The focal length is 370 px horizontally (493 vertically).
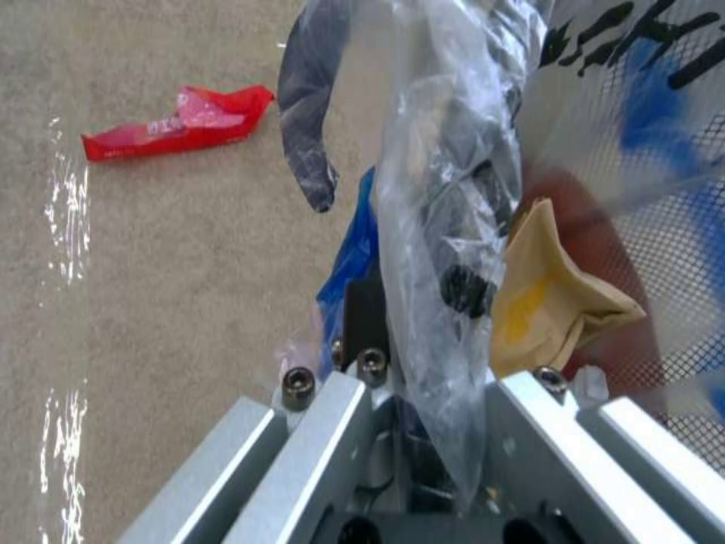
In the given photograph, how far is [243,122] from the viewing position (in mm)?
509

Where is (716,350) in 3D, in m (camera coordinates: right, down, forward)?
(0.170, 0.028, 0.175)

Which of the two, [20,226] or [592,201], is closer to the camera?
[592,201]

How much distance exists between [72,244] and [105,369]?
118 millimetres

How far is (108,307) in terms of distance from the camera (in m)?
0.41

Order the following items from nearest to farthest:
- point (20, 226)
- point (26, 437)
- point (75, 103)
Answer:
point (26, 437) → point (20, 226) → point (75, 103)

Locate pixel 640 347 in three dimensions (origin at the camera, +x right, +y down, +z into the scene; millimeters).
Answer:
(153, 31, 200)

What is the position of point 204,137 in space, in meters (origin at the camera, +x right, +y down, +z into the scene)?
(-0.211, -0.136, 0.492)

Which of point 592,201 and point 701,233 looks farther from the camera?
point 592,201

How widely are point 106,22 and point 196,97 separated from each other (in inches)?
7.00

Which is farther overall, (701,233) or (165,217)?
(165,217)

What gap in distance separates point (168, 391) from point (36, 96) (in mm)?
331

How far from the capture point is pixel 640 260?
19.5 centimetres

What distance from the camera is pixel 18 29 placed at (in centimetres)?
47.8

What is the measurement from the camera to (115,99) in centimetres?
48.7

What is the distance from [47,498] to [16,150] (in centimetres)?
29.9

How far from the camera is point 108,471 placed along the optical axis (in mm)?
365

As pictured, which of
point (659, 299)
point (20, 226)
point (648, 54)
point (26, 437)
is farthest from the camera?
point (20, 226)

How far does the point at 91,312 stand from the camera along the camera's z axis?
398 millimetres

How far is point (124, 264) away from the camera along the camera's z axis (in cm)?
42.4

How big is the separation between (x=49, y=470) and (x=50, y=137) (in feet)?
0.96

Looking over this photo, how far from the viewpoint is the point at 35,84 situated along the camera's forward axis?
46.0cm

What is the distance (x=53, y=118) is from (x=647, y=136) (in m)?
0.60
